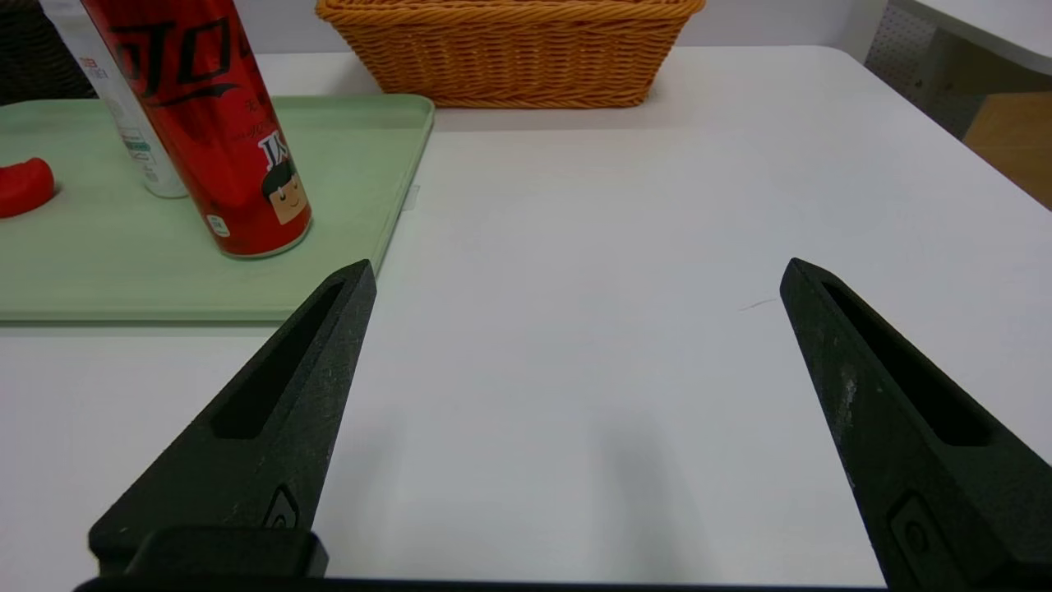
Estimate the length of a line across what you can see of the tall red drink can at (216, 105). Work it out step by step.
True span ~ 5.5 cm
Edge pixels: (159, 138), (262, 80)
Span in pixels = sqrt((262 - 159)**2 + (138 - 80)**2) = 118 px
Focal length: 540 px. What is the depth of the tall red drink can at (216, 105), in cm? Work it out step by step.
Distance = focal length * true span / span in pixels = 540 * 5.5 / 118 = 25.2 cm
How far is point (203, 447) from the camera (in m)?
0.070
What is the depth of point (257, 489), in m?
0.068
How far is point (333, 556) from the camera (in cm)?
18.1
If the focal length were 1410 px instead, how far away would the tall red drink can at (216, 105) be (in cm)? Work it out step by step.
Distance = focal length * true span / span in pixels = 1410 * 5.5 / 118 = 65.7 cm
